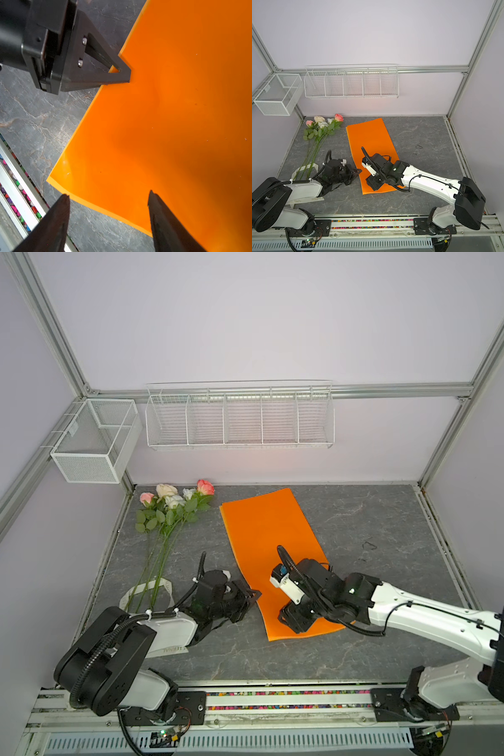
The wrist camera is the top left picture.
[request] To line the tool tip up with the orange paper sheet at (210,109), do you move up or down in the image?
[reply] Going by the hand-eye camera, the hand must shift toward the orange paper sheet at (210,109) up.
[request] What lateral offset separates the orange paper sheet at (210,109) from the gripper's fingertips?
[reply] Seen from the wrist camera, the orange paper sheet at (210,109) is offset from the fingertips by 14.1 centimeters right.
[request] Teleop check — nudging the hand 6 centimeters forward, would it still be short of the orange paper sheet at (210,109)? True or false?
[reply] True.
